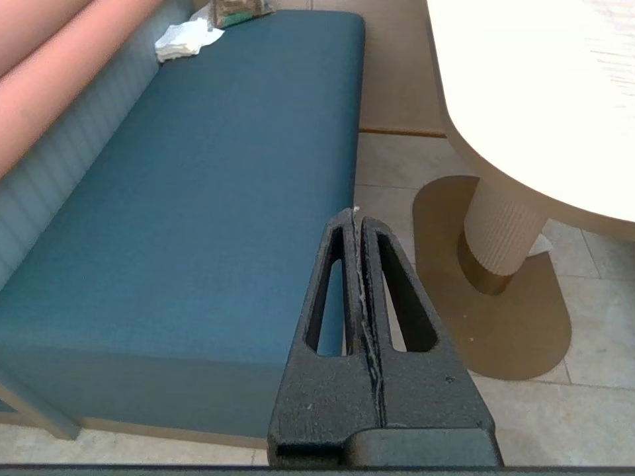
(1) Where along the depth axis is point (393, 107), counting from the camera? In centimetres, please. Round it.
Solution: Its depth is about 167 centimetres.
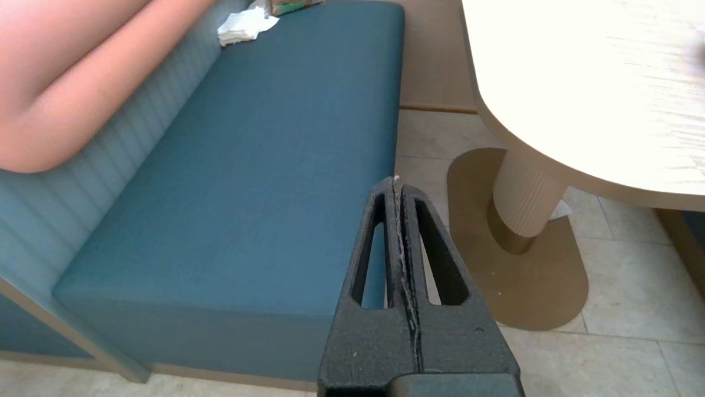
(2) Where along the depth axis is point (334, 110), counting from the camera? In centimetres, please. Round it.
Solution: Its depth is about 89 centimetres.
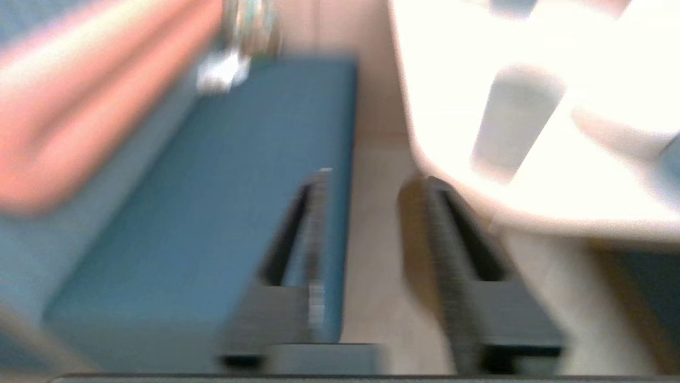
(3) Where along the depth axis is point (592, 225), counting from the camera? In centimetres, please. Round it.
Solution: Its depth is about 38 centimetres.
